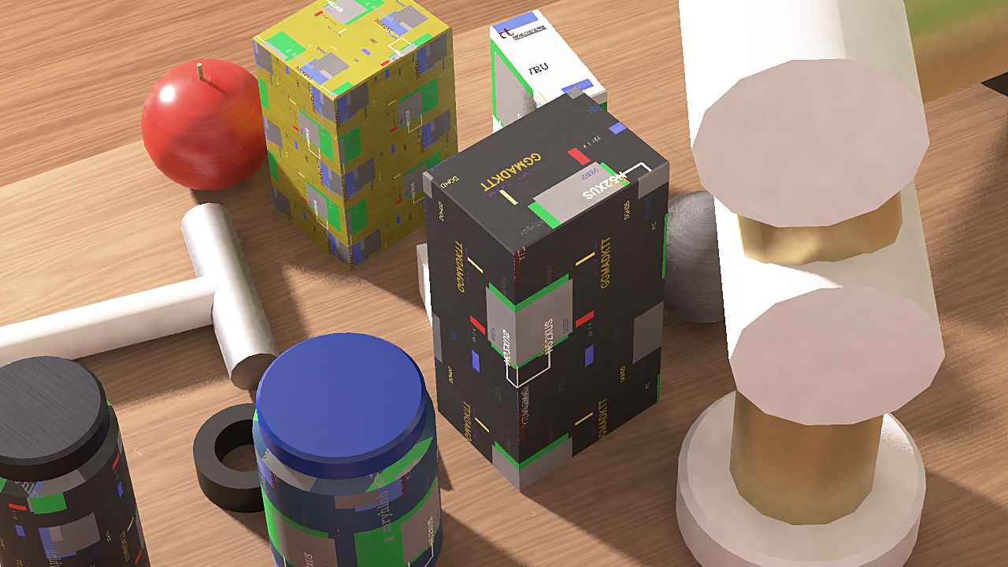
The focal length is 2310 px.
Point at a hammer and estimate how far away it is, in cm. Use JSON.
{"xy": [168, 309], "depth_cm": 116.0}
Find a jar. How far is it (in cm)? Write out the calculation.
Pixel: (348, 456)
Endpoints: (257, 458), (436, 446)
Size in the image = √((436 − 257)² + (458 − 446)²) = 179 px
Actual size ≈ 7.8 cm
Distance from the camera = focal length × actual size / size in the image = 2310 × 7.8 / 179 = 100.7 cm
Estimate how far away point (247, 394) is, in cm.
115.1
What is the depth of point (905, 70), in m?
0.837
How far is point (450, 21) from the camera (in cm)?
250.6
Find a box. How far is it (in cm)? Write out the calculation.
Pixel: (356, 119)
Endpoints: (266, 144), (456, 119)
Size in the image = √((456 − 266)² + (144 − 119)²) = 192 px
Actual size ≈ 9.9 cm
Distance from the camera = focal length × actual size / size in the image = 2310 × 9.9 / 192 = 119.1 cm
